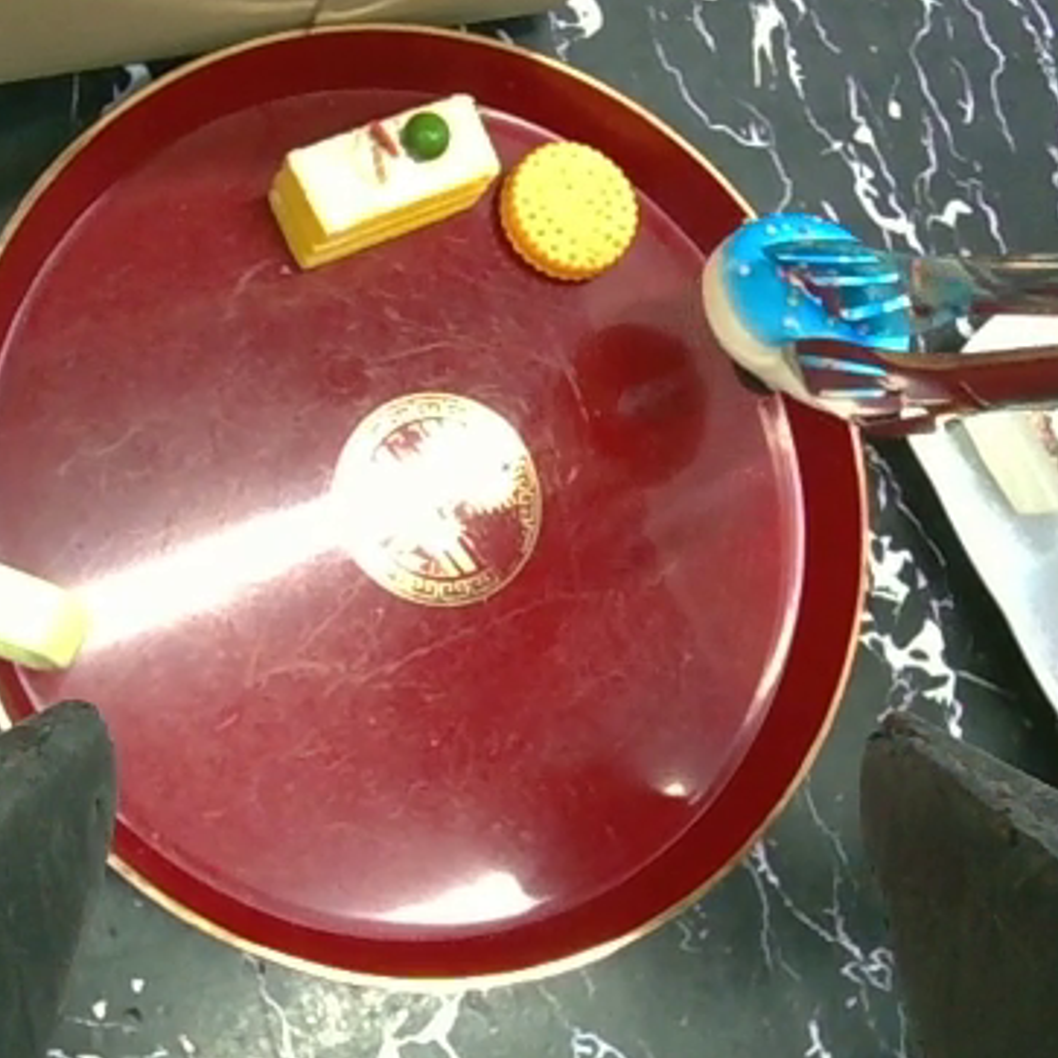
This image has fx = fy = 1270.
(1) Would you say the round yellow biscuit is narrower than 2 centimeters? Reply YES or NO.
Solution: NO
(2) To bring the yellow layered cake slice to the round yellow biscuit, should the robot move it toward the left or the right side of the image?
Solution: right
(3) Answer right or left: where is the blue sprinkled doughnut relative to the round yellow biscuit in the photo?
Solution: right
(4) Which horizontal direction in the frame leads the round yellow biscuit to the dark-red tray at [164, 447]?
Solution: left
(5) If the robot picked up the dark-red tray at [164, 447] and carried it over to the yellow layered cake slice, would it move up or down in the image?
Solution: up
